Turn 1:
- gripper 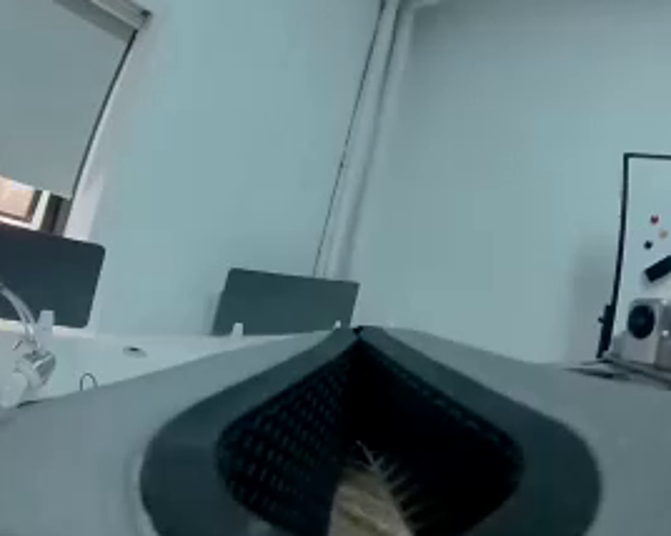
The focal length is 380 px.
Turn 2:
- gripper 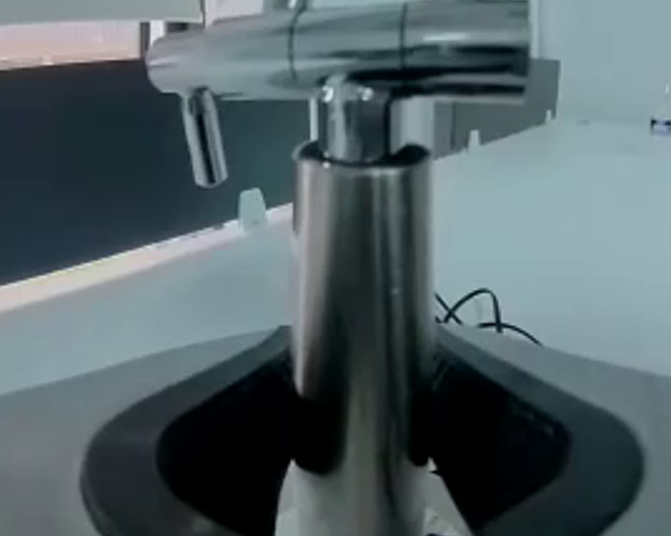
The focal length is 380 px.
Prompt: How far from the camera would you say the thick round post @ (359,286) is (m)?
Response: 0.08m

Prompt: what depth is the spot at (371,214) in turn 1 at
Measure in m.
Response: 2.00m

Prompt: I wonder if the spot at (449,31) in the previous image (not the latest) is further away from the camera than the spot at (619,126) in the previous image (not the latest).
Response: yes

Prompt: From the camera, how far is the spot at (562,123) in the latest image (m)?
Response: 1.20m

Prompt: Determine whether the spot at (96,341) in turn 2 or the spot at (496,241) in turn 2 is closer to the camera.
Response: the spot at (96,341) in turn 2

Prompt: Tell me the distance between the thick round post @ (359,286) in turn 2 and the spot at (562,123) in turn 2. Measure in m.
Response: 1.50m

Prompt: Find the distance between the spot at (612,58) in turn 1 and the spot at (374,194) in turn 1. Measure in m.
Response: 1.48m

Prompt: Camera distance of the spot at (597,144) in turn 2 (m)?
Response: 0.92m

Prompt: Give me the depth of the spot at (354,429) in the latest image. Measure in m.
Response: 0.10m

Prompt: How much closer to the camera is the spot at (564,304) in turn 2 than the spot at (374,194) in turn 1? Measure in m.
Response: 1.60m

